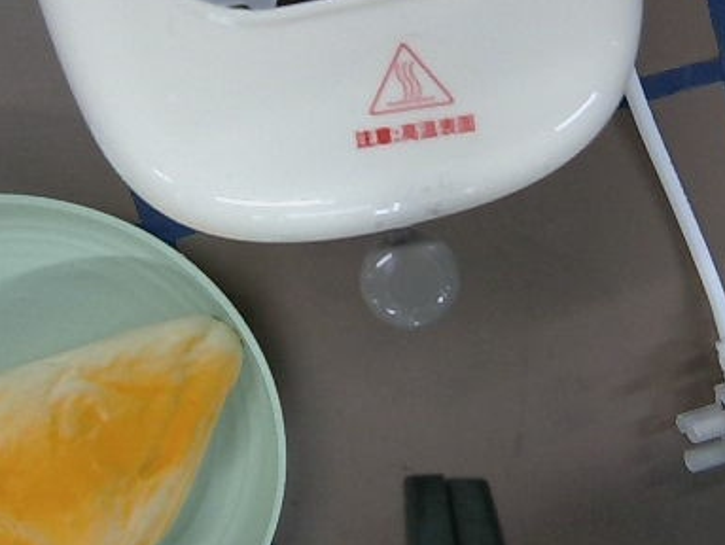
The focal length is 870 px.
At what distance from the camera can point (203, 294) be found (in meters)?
0.328

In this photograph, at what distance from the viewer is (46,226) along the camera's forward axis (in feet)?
1.048

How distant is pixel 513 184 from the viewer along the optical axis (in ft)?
0.611

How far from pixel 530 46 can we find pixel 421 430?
212 mm

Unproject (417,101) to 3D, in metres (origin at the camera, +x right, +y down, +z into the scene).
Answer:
(0.011, -0.036, 0.181)

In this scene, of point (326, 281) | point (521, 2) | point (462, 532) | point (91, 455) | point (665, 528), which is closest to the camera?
point (462, 532)

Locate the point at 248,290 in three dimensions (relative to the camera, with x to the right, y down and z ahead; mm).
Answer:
(-44, 7, 342)

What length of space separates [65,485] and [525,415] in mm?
178

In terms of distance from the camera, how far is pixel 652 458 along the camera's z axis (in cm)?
37.4

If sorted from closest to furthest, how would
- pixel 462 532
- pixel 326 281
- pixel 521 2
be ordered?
pixel 462 532
pixel 521 2
pixel 326 281

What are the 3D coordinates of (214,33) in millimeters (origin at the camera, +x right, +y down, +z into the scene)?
(-30, -49, 178)

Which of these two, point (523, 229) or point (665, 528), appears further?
point (665, 528)

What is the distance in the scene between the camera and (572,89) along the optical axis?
0.597ft

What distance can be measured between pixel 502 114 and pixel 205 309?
18.0 centimetres

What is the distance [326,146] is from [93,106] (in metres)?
0.051

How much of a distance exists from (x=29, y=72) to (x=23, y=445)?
0.132 m

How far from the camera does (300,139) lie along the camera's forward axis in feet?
0.598

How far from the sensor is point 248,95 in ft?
0.593

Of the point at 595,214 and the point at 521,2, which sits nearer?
the point at 521,2

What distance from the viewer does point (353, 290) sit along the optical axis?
346mm

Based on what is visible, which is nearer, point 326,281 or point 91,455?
point 91,455

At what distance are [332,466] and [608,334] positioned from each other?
0.125 metres

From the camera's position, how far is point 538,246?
0.349m
